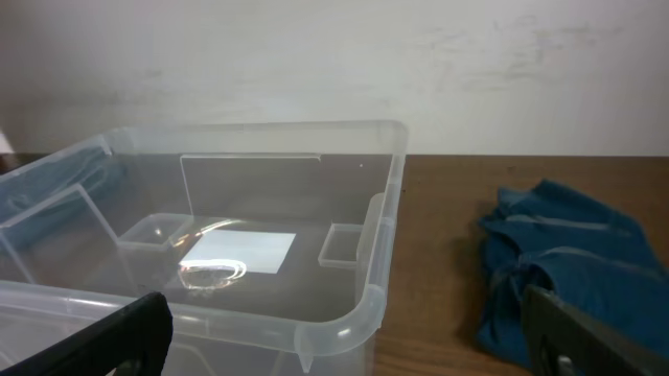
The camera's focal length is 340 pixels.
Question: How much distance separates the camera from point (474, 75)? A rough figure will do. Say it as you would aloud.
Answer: Twenty-one inches.

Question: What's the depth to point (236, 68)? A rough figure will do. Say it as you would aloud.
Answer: Twenty-five inches.

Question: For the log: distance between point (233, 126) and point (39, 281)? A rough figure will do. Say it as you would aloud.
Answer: Ten inches.

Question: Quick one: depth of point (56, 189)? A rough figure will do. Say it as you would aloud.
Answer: Fifteen inches.

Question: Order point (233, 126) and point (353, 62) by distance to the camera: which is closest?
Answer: Point (233, 126).

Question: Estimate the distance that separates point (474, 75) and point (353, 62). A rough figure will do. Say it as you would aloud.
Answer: Eight inches.

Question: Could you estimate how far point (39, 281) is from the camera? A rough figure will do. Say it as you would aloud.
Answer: Fourteen inches.

